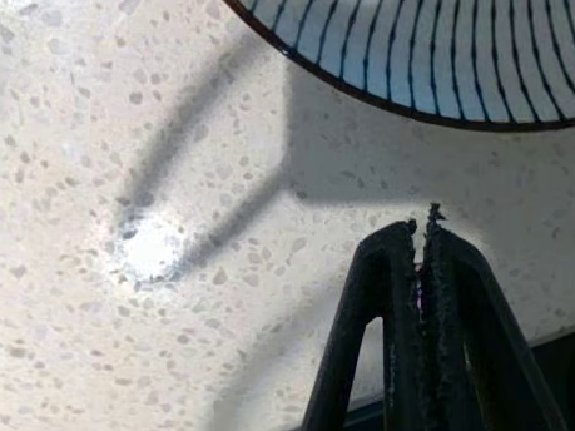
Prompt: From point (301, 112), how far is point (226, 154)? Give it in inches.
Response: 0.9 in.

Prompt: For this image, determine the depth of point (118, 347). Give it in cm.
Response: 24.1 cm.

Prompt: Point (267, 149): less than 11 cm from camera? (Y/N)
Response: N.

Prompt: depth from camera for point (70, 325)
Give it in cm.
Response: 23.7 cm.

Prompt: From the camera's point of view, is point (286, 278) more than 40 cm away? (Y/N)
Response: N.

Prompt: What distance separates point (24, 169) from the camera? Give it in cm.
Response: 21.8 cm.

